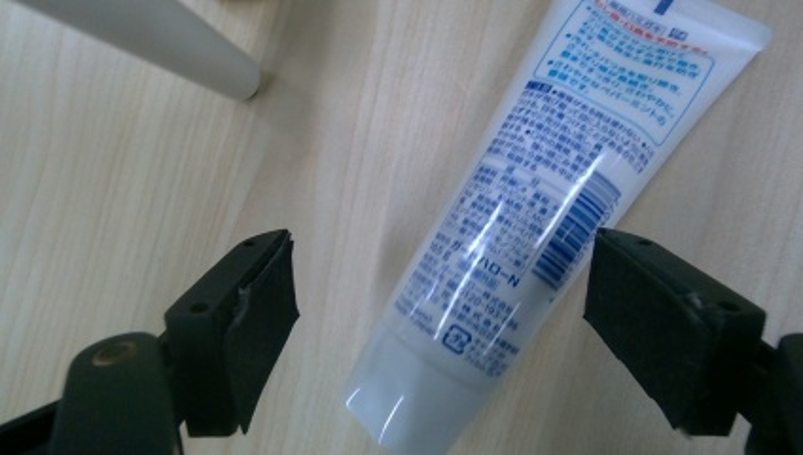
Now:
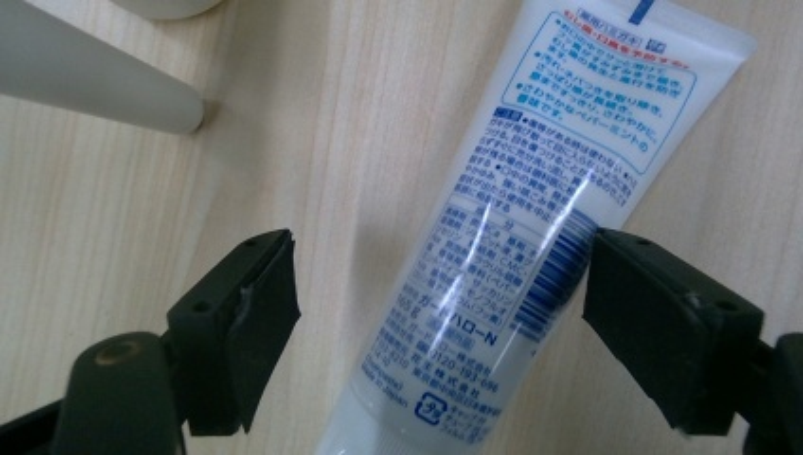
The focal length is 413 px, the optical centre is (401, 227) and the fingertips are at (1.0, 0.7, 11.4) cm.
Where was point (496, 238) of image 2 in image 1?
[523, 193]
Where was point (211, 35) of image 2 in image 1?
[270, 12]
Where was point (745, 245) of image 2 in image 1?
[754, 222]
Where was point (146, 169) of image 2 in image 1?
[204, 131]
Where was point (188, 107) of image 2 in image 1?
[245, 73]
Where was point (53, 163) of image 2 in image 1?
[122, 123]
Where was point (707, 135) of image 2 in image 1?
[723, 119]
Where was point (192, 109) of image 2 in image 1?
[248, 76]
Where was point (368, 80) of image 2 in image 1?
[410, 58]
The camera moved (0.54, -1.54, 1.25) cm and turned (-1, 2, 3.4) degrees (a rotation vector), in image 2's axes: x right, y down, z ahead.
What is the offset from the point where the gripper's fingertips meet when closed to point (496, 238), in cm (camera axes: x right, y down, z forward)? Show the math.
Same point in image 1: (523, 193)
Lens distortion: small
With the camera's turn undone = (523, 193) rotated by (1, -2, -3.4) degrees = (505, 179)
Shift in y = 179 - 238 = -59 px
Pixels from centre = 179 - 227 = -48 px
Depth = (focal length * move down - pixels from centre * move ahead) / shift = (413 * (-1.54) - (-48) * 1.25) / (-59) = (-636.02 - (-60)) / (-59) = -576.02 / (-59) = 9.8 cm
Right of the camera = (x - centre x) * depth / focal length = (496 - 401) * 9.8 / 413 = 2.3 cm
Down from the camera = (y - centre y) * depth / focal length = (238 - 227) * 9.8 / 413 = 0.3 cm
From the fingertips = (right, down, depth) - fingertips = (2.3, 0.3, 9.8) - (1.0, 0.7, 11.4) = (1.3, -0.4, -1.6) cm
Would closing now pinch that exact spot? yes
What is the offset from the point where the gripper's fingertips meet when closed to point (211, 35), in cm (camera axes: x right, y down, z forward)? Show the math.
Same point in image 1: (270, 12)
Lens distortion: small
With the camera's turn undone = (270, 12) rotated by (1, -2, -3.4) degrees = (240, 9)
Shift in x = 240 - 211 = 29 px
Pixels from centre = 240 - 401 = -161 px
Depth = (focal length * move right - pixels from centre * move ahead) / shift = (413 * 0.54 - (-161) * 1.25) / 29 = (223.02 - (-201.25)) / 29 = 424.27 / 29 = 14.6 cm
Right of the camera = (x - centre x) * depth / focal length = (211 - 401) * 14.6 / 413 = -6.7 cm
Down from the camera = (y - centre y) * depth / focal length = (35 - 227) * 14.6 / 413 = -6.8 cm
From the fingertips = (right, down, depth) - fingertips = (-6.7, -6.8, 14.6) - (1.0, 0.7, 11.4) = (-7.7, -7.5, 3.2) cm
Would closing now pinch that exact spot? no
